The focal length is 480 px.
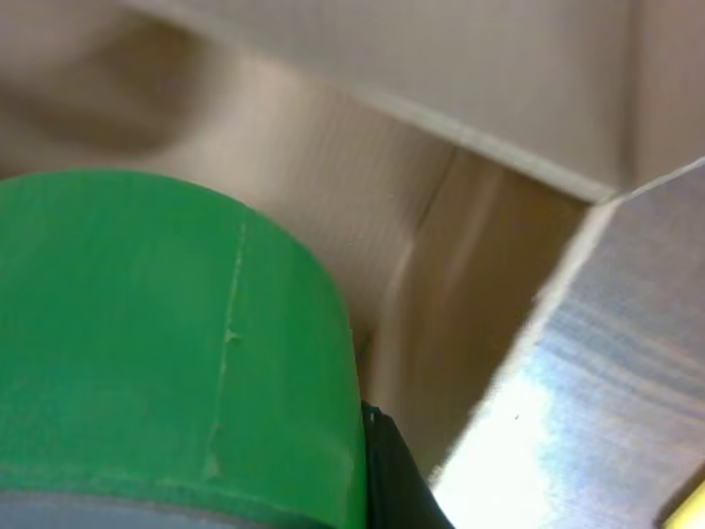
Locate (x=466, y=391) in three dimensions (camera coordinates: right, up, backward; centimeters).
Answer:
(2.7, -3.0, -11.2)

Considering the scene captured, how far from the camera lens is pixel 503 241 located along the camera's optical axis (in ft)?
0.380

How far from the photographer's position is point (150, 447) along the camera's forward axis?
0.166 feet

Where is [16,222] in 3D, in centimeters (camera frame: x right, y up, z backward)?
(-4.8, 0.6, -6.7)

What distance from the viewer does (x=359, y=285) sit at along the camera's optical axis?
20.2 centimetres

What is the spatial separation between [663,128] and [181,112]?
0.150 metres

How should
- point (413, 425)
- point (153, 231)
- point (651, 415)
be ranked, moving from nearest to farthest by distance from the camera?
point (153, 231) < point (413, 425) < point (651, 415)

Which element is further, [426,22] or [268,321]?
[426,22]

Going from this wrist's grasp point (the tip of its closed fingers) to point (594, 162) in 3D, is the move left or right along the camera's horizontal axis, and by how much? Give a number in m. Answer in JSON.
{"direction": "right", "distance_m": 0.047}

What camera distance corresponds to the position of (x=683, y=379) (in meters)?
0.227

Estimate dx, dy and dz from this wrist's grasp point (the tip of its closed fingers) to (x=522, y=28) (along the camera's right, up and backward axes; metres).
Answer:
(0.036, 0.082, -0.001)

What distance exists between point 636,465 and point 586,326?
0.300 feet

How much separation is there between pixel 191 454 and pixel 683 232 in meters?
0.217

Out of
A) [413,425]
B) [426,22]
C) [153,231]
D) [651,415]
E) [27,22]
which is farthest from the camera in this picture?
[651,415]

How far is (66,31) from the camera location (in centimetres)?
16.1

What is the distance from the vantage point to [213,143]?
0.177 metres

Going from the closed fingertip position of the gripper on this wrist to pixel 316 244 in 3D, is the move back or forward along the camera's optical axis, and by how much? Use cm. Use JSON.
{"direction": "forward", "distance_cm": 10.0}

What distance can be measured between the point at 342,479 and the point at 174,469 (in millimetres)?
25

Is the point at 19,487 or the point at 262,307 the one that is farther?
the point at 262,307

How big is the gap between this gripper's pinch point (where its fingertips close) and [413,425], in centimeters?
4.2

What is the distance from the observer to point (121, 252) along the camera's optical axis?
64 millimetres

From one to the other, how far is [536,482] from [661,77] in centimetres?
21.9

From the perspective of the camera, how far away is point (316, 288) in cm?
8.4

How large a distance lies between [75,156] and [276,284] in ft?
0.471

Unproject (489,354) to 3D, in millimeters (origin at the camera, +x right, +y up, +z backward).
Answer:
(31, -20, -107)

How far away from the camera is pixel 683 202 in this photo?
194mm

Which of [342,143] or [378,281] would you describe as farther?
[378,281]
